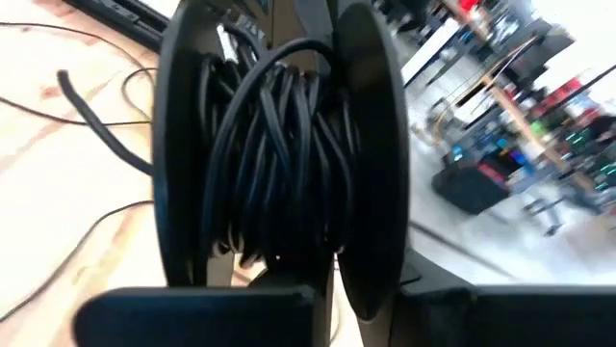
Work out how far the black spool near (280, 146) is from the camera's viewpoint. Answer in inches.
2.8 inches.

